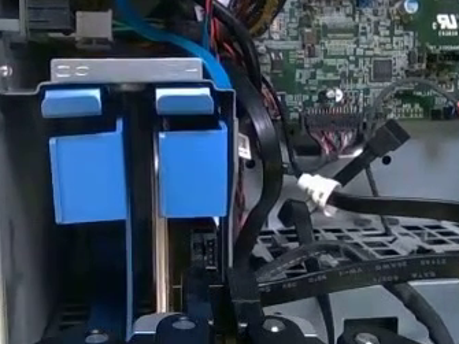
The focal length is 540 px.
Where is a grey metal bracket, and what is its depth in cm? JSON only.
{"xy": [133, 73], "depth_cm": 15.7}
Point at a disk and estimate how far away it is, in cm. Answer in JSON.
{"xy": [193, 174], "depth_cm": 16.1}
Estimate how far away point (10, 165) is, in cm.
16.0
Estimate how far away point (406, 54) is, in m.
0.30
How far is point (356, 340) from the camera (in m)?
0.10
